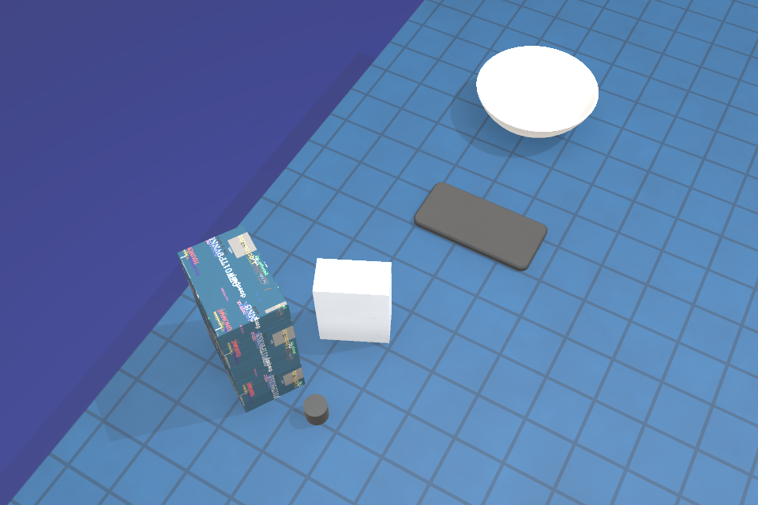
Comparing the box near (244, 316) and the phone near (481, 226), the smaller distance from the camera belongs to the box.
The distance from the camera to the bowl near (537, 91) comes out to 103.1 cm.
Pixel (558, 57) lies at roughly 101.6 cm from the camera.
